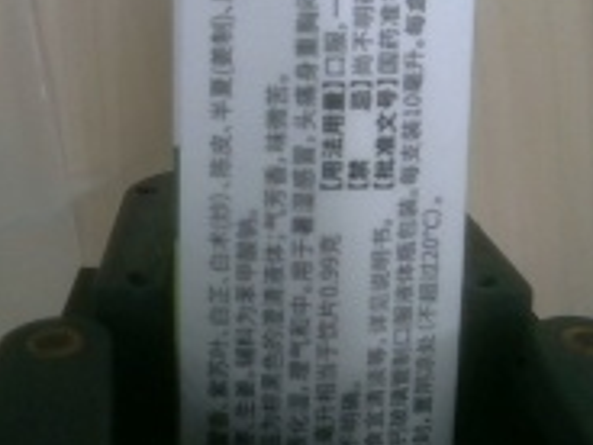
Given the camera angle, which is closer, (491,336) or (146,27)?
(491,336)

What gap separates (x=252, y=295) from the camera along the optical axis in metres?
0.069

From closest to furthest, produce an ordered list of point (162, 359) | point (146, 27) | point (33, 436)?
point (33, 436)
point (162, 359)
point (146, 27)

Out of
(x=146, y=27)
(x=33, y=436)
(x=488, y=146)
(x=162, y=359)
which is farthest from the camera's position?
(x=488, y=146)

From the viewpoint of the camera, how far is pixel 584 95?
21.9 centimetres

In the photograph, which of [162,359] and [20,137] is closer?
[162,359]

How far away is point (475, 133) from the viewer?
0.216m

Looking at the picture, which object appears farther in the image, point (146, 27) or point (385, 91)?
point (146, 27)

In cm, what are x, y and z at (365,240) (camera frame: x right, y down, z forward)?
(0.7, 0.2, 7.0)

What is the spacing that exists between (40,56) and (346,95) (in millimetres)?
151

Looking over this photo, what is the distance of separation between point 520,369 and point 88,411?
44mm

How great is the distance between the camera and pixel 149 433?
0.079 meters

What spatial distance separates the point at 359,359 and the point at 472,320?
1.6cm

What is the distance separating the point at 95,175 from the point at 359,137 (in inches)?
5.81

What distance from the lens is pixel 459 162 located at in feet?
0.234

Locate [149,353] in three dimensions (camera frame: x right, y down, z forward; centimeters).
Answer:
(-1.7, 1.5, 7.8)

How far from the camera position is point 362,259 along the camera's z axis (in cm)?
7.0

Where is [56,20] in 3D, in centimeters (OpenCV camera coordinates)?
(-6.8, -5.7, 19.0)

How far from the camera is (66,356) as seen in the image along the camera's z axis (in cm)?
6.9

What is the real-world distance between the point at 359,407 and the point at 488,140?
159 millimetres

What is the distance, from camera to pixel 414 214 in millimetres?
71

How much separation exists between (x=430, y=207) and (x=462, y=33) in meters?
0.017

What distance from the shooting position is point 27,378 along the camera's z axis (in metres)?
0.065
